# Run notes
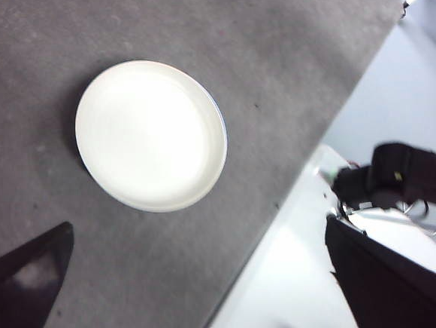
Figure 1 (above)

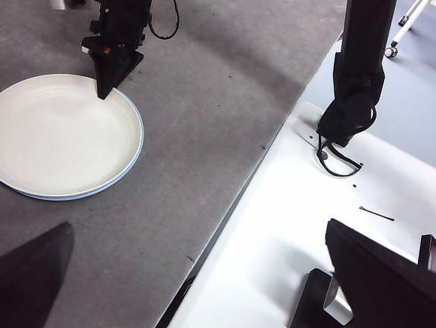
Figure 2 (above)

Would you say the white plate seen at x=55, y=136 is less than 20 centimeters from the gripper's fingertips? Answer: no
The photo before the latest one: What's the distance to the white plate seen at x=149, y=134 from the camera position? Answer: Somewhere near 46.7 centimeters.
